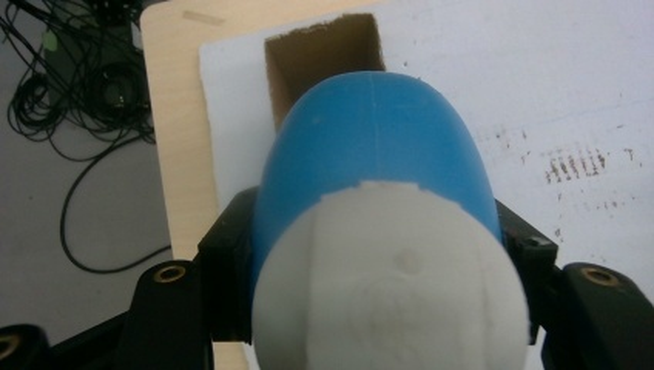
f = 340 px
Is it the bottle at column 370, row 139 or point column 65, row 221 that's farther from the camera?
point column 65, row 221

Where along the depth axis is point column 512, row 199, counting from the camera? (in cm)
Its depth is about 41 cm.

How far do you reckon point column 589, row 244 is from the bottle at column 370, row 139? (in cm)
Straight line: 45 cm.

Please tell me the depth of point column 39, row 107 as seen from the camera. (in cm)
Approximately 123 cm.

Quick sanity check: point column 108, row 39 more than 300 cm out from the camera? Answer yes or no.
no

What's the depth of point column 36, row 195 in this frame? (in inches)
It's 48 in away.

